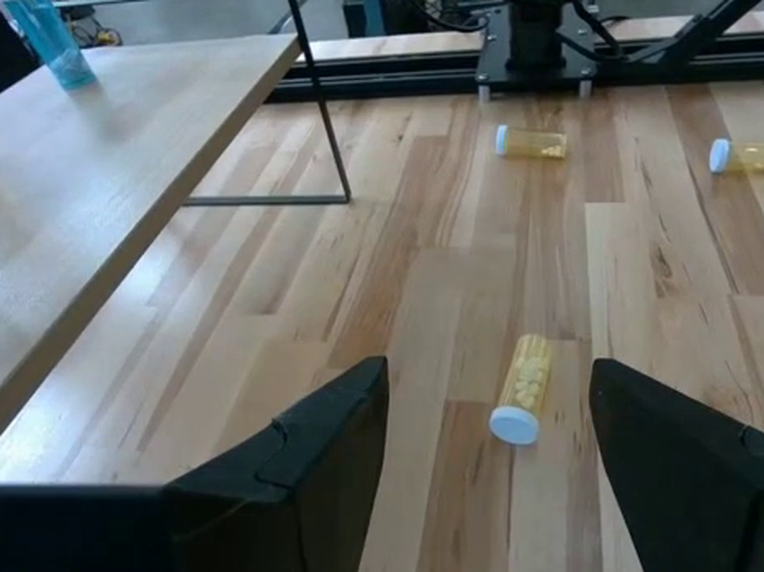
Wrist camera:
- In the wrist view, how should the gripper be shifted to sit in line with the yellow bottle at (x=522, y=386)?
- 30 mm to the right, 101 mm down
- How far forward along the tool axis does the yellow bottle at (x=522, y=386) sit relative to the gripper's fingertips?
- roughly 174 mm
